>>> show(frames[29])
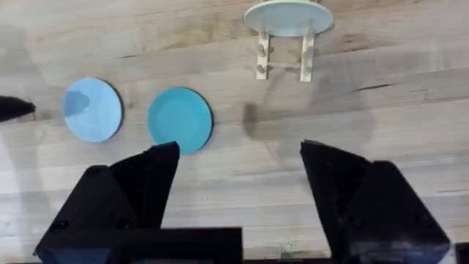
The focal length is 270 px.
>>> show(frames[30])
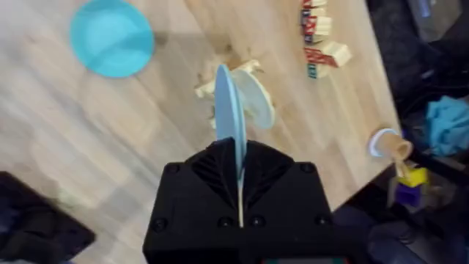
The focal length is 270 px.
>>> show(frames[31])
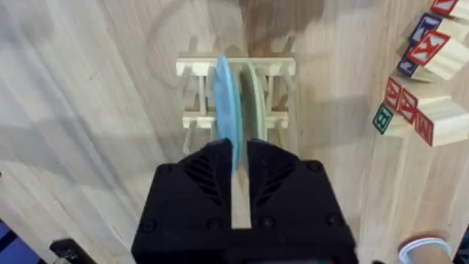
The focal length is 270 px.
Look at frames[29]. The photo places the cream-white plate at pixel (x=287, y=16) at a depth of 34 centimetres.
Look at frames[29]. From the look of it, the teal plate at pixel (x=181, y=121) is 46 centimetres from the camera.
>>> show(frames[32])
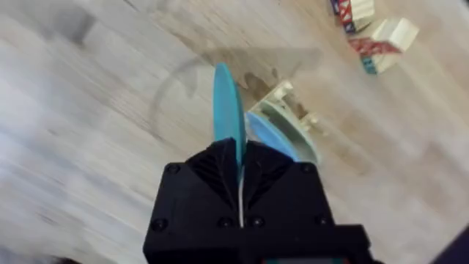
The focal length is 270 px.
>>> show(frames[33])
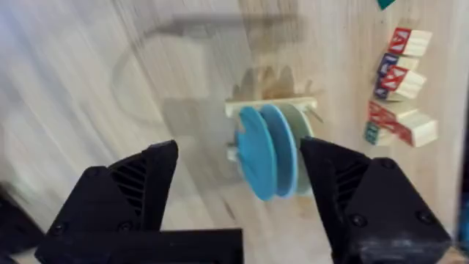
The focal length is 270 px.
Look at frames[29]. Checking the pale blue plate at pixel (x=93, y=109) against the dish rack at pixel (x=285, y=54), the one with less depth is the dish rack.
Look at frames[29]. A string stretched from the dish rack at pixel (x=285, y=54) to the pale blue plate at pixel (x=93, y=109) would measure 35 centimetres.
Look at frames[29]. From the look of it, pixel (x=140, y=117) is 48 centimetres from the camera.
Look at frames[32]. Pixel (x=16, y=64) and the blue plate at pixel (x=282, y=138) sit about 36 centimetres from each other.
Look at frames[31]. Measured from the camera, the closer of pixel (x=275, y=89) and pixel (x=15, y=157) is pixel (x=275, y=89).
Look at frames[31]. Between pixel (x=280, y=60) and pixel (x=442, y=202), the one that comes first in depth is pixel (x=280, y=60).
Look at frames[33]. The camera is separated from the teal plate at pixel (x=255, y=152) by 32 centimetres.
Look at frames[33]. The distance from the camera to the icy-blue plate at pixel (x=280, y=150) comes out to 28 centimetres.
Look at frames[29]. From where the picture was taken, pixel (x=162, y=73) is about 46 centimetres away.
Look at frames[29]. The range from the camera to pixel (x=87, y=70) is 48 centimetres.
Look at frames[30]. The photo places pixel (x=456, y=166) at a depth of 183 centimetres.
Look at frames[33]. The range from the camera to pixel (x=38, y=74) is 32 centimetres.
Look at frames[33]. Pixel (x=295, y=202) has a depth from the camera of 46 centimetres.
